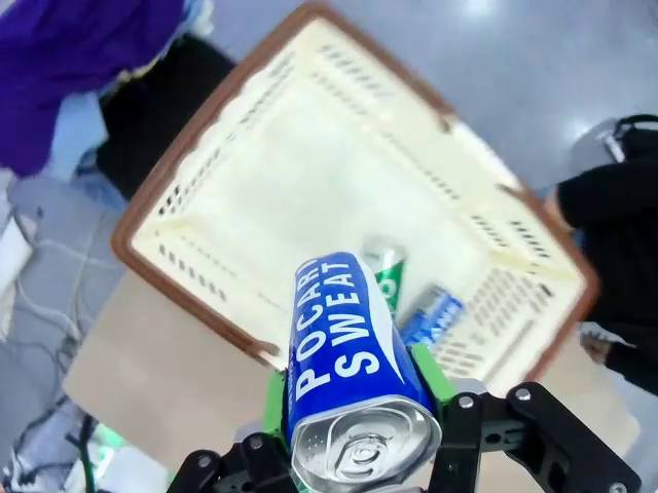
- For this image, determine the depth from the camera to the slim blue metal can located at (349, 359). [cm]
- 12.8 cm
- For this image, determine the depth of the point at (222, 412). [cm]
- 49.6 cm
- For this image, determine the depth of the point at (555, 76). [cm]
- 117.3 cm
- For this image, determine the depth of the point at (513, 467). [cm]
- 68.3 cm
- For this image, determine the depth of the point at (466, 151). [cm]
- 32.1 cm
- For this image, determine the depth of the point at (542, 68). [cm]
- 115.6 cm
